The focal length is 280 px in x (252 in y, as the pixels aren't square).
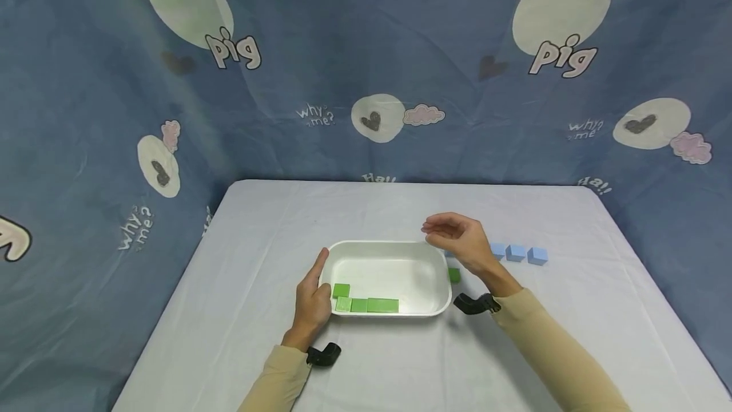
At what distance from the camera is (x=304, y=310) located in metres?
0.457

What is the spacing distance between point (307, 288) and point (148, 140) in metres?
0.399

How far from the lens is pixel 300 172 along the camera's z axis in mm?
790

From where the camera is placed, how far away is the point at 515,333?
0.408 metres

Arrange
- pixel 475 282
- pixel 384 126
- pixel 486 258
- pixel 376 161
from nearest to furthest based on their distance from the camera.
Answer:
1. pixel 486 258
2. pixel 475 282
3. pixel 384 126
4. pixel 376 161

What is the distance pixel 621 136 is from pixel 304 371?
0.848 m

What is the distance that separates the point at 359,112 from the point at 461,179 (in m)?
0.362

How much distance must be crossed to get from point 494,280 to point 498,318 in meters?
0.064

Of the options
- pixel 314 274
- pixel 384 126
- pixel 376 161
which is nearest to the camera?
pixel 314 274

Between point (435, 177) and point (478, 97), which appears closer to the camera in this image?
point (478, 97)

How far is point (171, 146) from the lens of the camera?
0.573m

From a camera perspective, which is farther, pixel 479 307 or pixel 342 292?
pixel 342 292

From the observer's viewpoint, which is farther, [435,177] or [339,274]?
[435,177]

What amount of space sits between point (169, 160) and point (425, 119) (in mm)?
546

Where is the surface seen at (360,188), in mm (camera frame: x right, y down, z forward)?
(-42, -53, 772)

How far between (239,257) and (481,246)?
1.676 ft

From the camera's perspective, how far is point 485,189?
768 mm

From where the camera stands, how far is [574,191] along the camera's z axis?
726 millimetres

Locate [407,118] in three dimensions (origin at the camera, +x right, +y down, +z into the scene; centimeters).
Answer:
(7.2, -21.9, 62.9)

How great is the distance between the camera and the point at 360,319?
52.5 cm

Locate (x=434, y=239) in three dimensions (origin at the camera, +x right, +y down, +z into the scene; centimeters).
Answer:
(9.7, 6.3, 46.1)

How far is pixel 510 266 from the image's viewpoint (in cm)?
60.8

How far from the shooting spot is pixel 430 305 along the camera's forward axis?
1.776 feet
